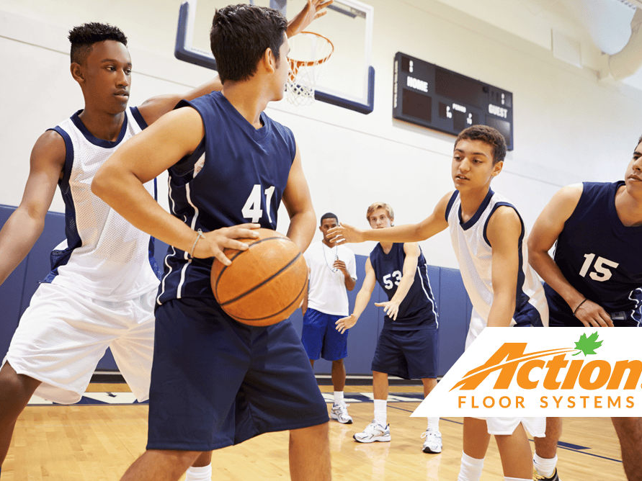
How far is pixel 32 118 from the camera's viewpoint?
591 centimetres

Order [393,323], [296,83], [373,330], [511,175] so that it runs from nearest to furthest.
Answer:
[393,323] → [296,83] → [373,330] → [511,175]

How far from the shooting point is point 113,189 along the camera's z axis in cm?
124

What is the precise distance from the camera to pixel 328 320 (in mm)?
5070

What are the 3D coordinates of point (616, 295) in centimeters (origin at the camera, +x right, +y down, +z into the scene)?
(143, 27, 245)

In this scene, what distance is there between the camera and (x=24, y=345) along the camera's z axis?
5.44 ft

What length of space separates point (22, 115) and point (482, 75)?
7629mm

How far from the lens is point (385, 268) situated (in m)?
4.66

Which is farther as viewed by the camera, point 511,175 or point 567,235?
point 511,175

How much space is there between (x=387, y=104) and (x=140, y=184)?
756cm

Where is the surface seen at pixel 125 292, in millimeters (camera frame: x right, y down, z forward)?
(-775, 207, 1947)

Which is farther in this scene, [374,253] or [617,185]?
[374,253]

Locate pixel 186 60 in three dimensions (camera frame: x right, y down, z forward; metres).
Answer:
(-1.24, -1.66, 4.55)

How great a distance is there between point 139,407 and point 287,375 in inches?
151

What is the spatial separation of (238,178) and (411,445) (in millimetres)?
3187

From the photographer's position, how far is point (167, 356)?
127 centimetres

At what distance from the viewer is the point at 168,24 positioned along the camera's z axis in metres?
6.75

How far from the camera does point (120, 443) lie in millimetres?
3332

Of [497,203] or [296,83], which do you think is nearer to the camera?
[497,203]

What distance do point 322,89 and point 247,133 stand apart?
4311mm

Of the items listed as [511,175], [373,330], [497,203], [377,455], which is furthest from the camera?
[511,175]

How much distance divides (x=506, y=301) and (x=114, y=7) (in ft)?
21.1

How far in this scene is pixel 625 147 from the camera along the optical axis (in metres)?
11.5
